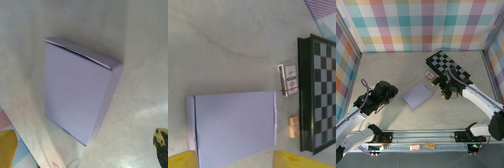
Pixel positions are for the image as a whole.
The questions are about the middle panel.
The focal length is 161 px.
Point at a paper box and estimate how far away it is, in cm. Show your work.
Pixel: (234, 126)
Opposite edges: (230, 93), (235, 161)
Apparent size = √((235 − 230)² + (161 − 93)²) = 68 px
Physical size ≈ 13.1 cm
Depth = focal length × physical size ÷ apparent size = 161 × 13.1 ÷ 68 = 31.0 cm
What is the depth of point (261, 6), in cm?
39.1
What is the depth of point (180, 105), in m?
0.275
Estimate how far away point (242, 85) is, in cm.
35.8
